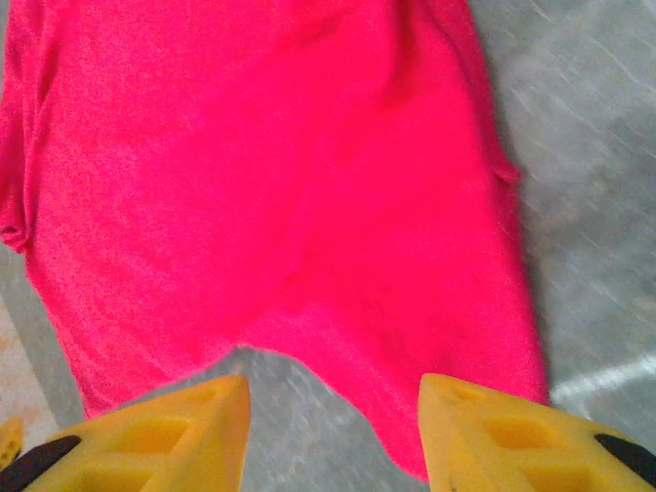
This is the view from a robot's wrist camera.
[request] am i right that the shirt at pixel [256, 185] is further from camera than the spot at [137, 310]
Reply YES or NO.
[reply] NO.
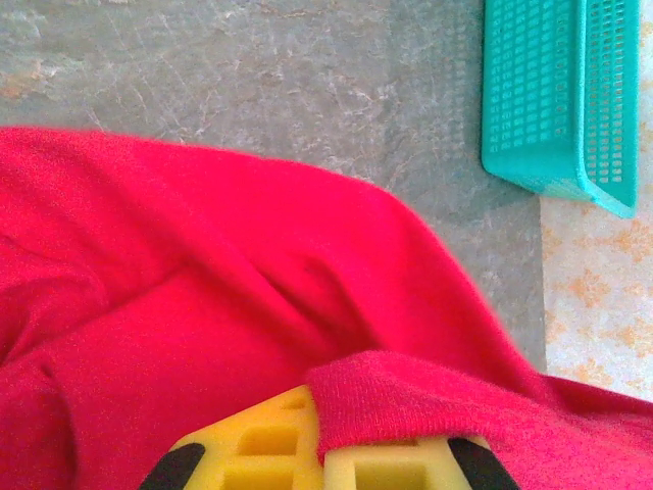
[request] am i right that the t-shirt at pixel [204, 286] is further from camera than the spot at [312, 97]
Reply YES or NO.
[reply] NO.
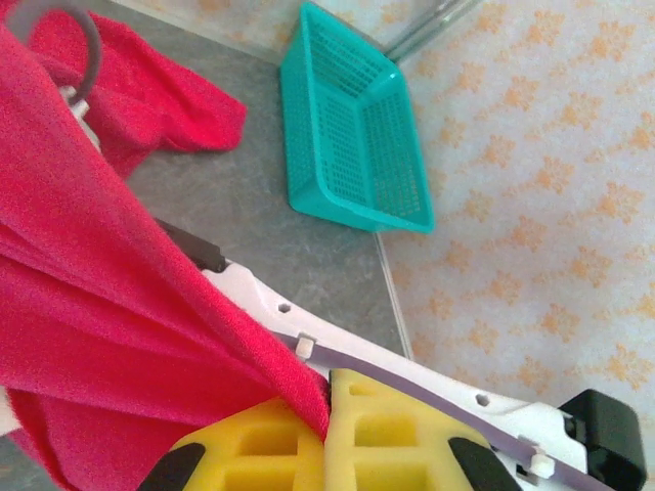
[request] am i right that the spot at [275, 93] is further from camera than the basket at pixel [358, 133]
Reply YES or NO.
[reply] NO.
